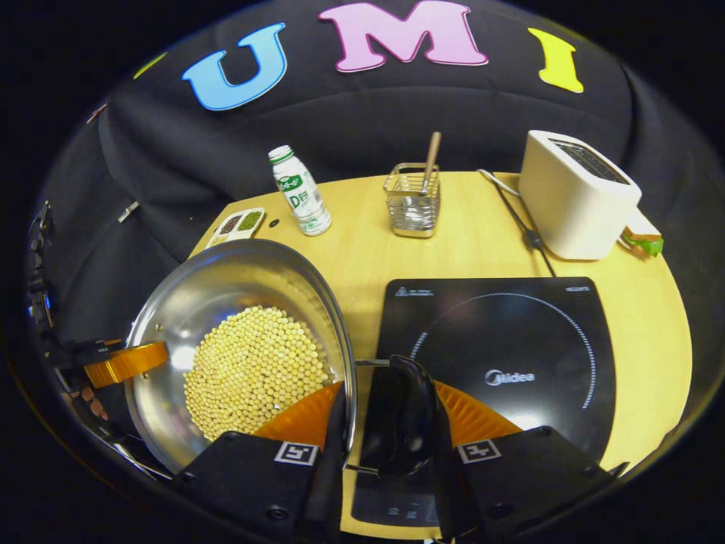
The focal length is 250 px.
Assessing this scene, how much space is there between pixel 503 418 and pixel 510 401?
142 mm

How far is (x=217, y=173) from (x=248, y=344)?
2.367 ft

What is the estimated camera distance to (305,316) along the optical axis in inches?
7.78

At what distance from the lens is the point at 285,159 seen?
357 mm

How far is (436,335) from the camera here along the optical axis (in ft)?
0.785

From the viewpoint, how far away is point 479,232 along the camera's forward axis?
379mm

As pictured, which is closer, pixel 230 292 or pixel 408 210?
pixel 230 292

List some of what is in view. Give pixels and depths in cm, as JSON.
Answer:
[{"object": "pot", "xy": [201, 301], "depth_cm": 22.3}]

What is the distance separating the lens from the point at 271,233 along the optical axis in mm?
541

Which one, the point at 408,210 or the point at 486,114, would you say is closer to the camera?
the point at 408,210

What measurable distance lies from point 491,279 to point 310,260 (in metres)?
0.311

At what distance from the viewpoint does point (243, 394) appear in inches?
6.90

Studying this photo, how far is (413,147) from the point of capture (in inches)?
22.98

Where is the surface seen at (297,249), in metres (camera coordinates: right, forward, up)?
(-0.130, 0.473, 0.051)

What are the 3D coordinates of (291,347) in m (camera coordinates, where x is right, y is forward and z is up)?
(-0.063, 0.194, -0.073)

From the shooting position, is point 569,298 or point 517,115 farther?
point 517,115

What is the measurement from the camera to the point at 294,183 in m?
0.385

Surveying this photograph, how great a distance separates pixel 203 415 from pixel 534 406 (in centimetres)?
32.8
